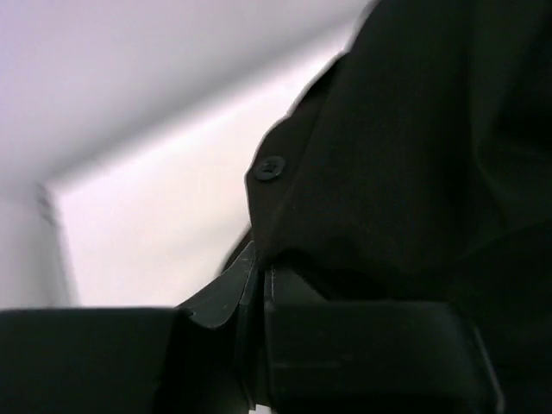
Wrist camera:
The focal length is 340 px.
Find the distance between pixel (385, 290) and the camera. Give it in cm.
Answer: 12.6 centimetres.
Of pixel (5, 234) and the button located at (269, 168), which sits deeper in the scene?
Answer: Pixel (5, 234).
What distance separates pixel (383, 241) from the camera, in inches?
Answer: 4.8 inches.
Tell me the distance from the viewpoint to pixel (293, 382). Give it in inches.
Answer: 1.2 inches.
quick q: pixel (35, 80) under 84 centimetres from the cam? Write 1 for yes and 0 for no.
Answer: 1
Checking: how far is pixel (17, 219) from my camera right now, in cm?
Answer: 54.5 centimetres.
